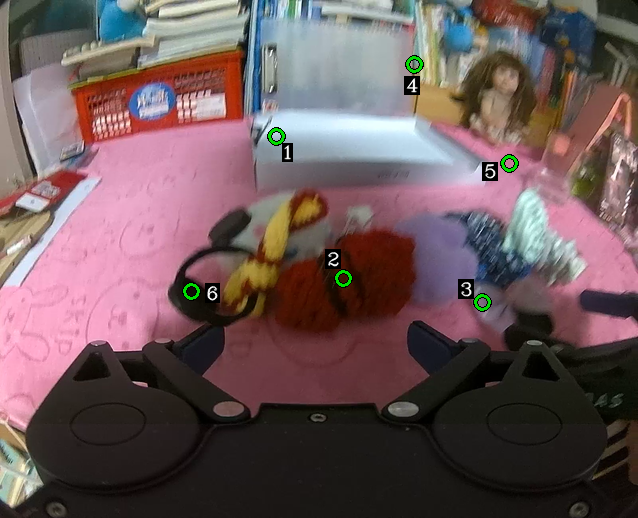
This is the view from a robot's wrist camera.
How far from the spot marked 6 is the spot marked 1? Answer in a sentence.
The distance of the spot marked 1 from the spot marked 6 is about 33.6 cm.
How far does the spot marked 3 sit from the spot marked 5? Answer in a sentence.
Going straight from the spot marked 5 to the spot marked 3 covers 41.3 cm.
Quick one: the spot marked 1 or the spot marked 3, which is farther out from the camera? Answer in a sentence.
Comparing the spot marked 1 and the spot marked 3, the more distant object is the spot marked 1.
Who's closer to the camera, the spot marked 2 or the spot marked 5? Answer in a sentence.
For the spot marked 2 versus the spot marked 5, closer to the camera is the spot marked 2.
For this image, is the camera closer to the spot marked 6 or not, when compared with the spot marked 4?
yes
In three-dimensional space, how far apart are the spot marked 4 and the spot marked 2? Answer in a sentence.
The distance of the spot marked 4 from the spot marked 2 is about 60.7 cm.
